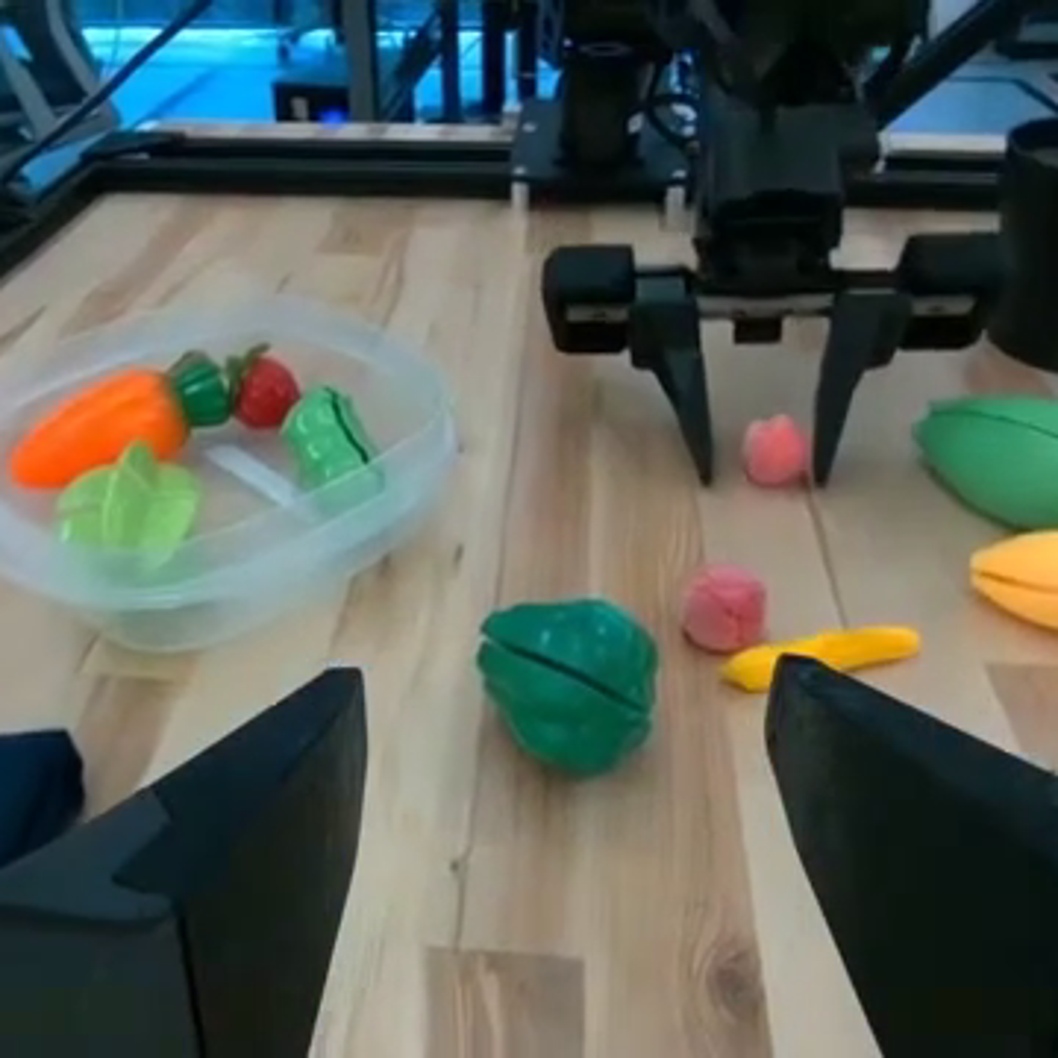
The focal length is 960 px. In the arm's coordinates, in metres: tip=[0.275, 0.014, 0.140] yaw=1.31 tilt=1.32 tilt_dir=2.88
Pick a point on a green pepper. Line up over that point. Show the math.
Green pepper: at (565, 650)
Where the gripper would land: below the image
Gap right in the image: about 0.015 m
Gap up in the image: about 0.122 m
Image right, in the arm's axes = (cos(yaw), sin(yaw)) = (cos(1.31), sin(1.31)) = (0.258, 0.966)
Image up, in the arm's axes = (-sin(yaw), cos(yaw)) = (-0.966, 0.258)
Move = gap right * image right + gap up * image up = 0.015 * (0.258, 0.966) + 0.122 * (-0.966, 0.258) = (-0.114, 0.046) m
Goal = tip + move = (0.275, 0.014) + (-0.114, 0.046) = (0.161, 0.060) m
Length of the move = sqrt((-0.114)^2 + 0.046^2) = 0.123 m
Lined up already (within 0.02 m)? 0.123 >= 0.02, so no
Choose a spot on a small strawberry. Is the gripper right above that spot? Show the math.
Small strawberry: at (265, 386)
Where the gripper would land: below the image
Gap right in the image: about -0.100 m
Gap up in the image: about 0.296 m
Image right, in the arm's axes = (cos(yaw), sin(yaw)) = (cos(1.31), sin(1.31)) = (0.258, 0.966)
Image up, in the arm's axes = (-sin(yaw), cos(yaw)) = (-0.966, 0.258)
Move = gap right * image right + gap up * image up = -0.100 * (0.258, 0.966) + 0.296 * (-0.966, 0.258) = (-0.312, -0.020) m
Goal = tip + move = (0.275, 0.014) + (-0.312, -0.020) = (-0.037, -0.006) m
Length of the move = sqrt((-0.312)^2 + (-0.020)^2) = 0.313 m
Lined up (within 0.02 m)? 0.313 >= 0.02, so no
